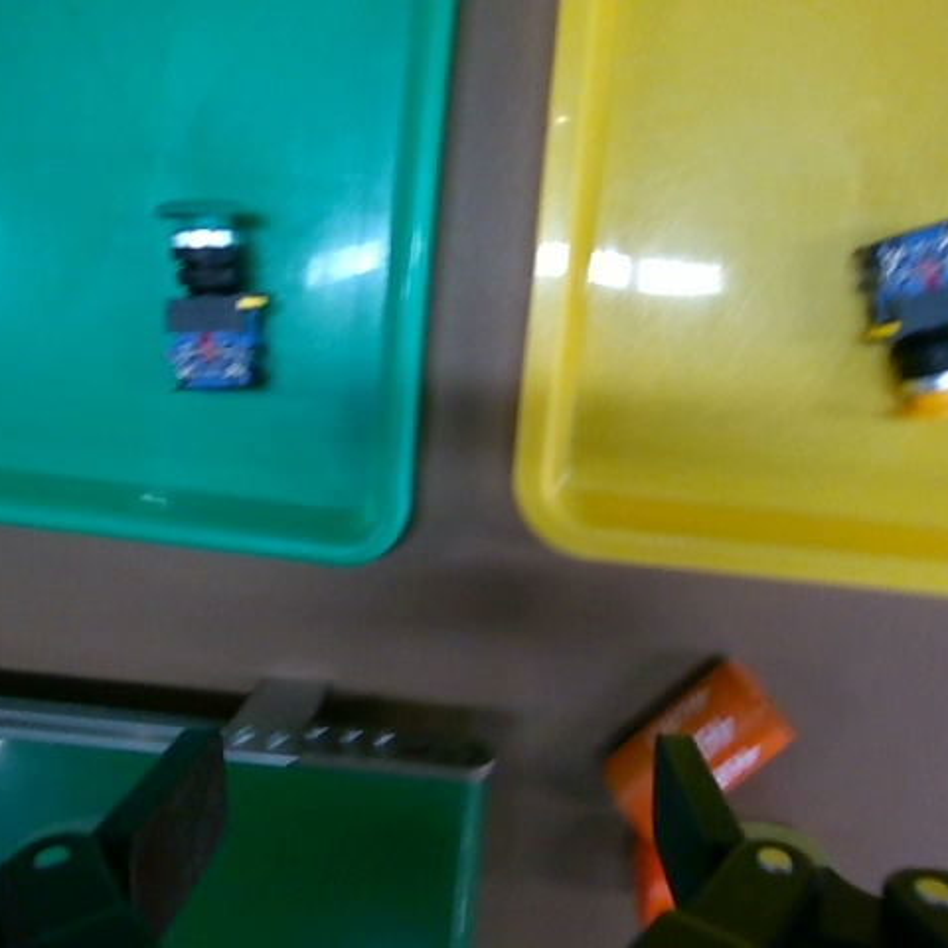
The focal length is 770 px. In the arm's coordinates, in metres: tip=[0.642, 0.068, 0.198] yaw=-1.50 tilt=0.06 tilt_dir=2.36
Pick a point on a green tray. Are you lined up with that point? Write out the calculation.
Green tray: at (28, 129)
Where the gripper would land: (489, 536)
Offset right in the image ≈ -0.203 m
Offset up in the image ≈ 0.188 m
Image right, in the arm's axes = (cos(yaw), sin(yaw)) = (cos(-1.50), sin(-1.50)) = (0.071, -0.997)
Image up, in the arm's axes = (-sin(yaw), cos(yaw)) = (0.997, 0.071)
Move = offset right × image right + offset up × image up = -0.203 × (0.071, -0.997) + 0.188 × (0.997, 0.071) = (0.173, 0.216) m
New position = tip + move = (0.642, 0.068) + (0.173, 0.216) = (0.815, 0.284) m
Length of the move = √(0.173² + 0.216²) = 0.277 m
Lined up (within 0.02 m)? 0.277 ≥ 0.02, so no
